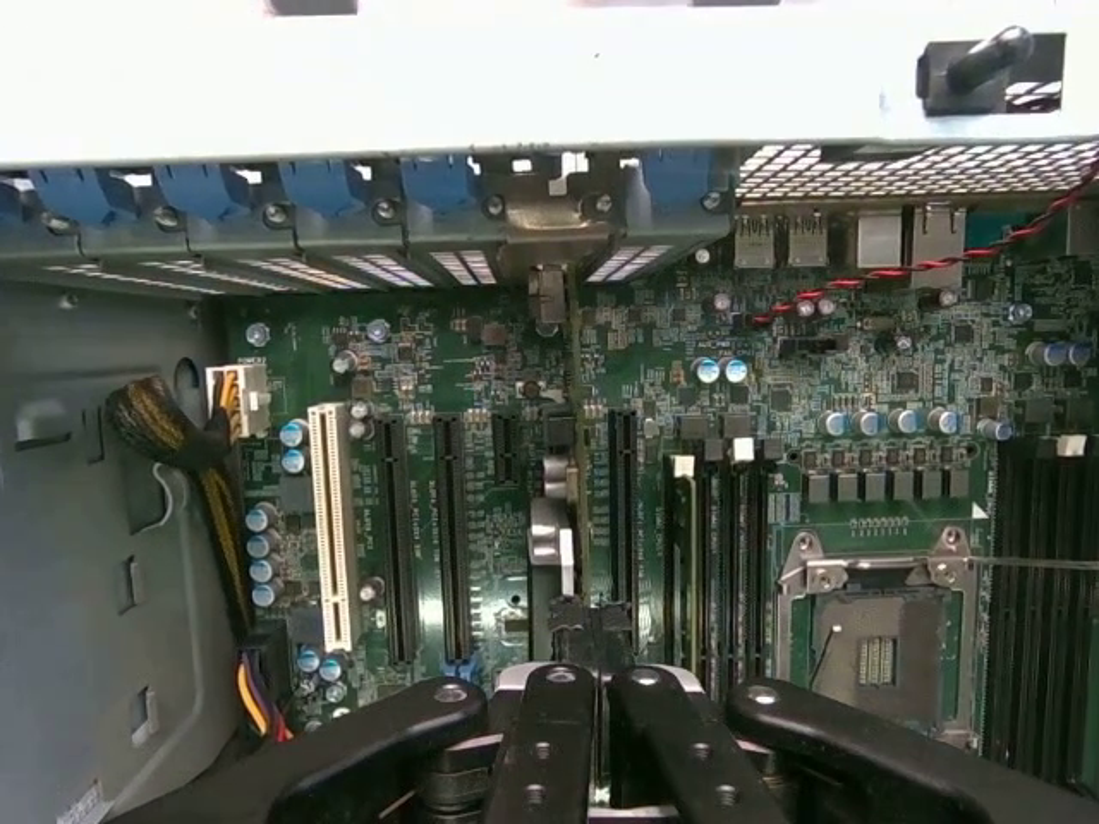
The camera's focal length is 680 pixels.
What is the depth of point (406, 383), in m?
0.238
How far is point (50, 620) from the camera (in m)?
0.154
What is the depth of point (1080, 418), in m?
0.246
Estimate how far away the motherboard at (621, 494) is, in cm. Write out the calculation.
Physical size ≈ 27.5 cm
Opposite edges: (244, 490), (996, 499)
Apparent size = √((996 − 244)² + (499 − 490)²) = 752 px
Depth = focal length × physical size ÷ apparent size = 680 × 27.5 ÷ 752 = 24.9 cm
